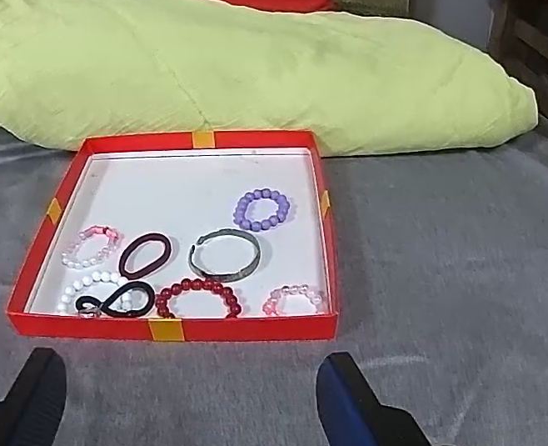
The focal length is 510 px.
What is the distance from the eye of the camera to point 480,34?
1134mm

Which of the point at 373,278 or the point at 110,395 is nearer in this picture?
the point at 110,395

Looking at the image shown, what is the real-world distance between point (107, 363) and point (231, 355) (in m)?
0.095

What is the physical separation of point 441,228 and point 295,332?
0.670ft

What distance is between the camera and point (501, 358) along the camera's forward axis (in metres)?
0.370

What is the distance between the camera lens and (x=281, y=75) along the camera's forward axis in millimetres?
553

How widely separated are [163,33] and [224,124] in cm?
12.7

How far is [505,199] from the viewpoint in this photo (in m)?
0.526

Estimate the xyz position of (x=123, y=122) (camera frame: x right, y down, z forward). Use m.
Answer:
(-0.169, -0.115, 0.556)

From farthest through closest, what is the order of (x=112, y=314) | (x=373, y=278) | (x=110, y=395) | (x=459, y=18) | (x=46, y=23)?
(x=459, y=18), (x=46, y=23), (x=373, y=278), (x=112, y=314), (x=110, y=395)

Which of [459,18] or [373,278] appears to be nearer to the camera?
[373,278]

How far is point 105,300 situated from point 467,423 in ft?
0.995

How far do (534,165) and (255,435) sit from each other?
0.468 metres

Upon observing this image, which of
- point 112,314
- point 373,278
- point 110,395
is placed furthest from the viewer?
point 373,278

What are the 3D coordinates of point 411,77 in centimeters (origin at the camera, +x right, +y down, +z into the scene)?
(16.1, -16.5, 56.0)

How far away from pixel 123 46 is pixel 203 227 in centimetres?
23.3

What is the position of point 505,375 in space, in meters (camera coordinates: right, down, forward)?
(0.183, 0.115, 0.356)

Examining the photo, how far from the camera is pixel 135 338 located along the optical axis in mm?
380

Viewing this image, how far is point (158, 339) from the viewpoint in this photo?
381mm

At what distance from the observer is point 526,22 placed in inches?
40.04

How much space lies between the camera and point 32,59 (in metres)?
0.520

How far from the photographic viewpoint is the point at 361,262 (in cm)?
45.2

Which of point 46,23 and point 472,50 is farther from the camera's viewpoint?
point 472,50
